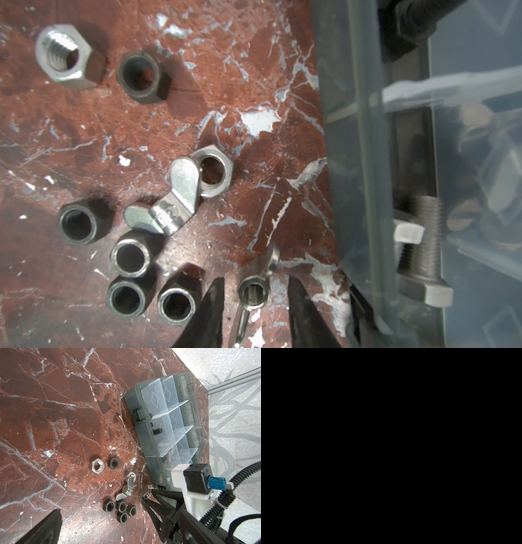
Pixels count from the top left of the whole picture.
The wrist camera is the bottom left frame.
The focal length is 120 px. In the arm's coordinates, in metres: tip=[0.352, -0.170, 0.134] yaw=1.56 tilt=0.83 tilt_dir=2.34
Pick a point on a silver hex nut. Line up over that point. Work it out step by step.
Silver hex nut: pixel (96, 466)
Going straight down, the gripper lands at: (73, 488)
Error right in the image ≈ 0.042 m
Error up in the image ≈ 0.032 m
Image right, in the arm's axes = (cos(yaw), sin(yaw)) = (cos(1.56), sin(1.56)) = (0.011, 1.000)
Image up, in the arm's axes = (-sin(yaw), cos(yaw)) = (-1.000, 0.011)
Move = error right · image right + error up · image up = 0.042 · (0.011, 1.000) + 0.032 · (-1.000, 0.011) = (-0.032, 0.042) m
Target = tip + move = (0.352, -0.170) + (-0.032, 0.042) = (0.320, -0.128) m
Distance to move = √((-0.032)² + 0.042²) = 0.053 m
Lined up to begin with (within 0.02 m)? 0.053 ≥ 0.02, so no
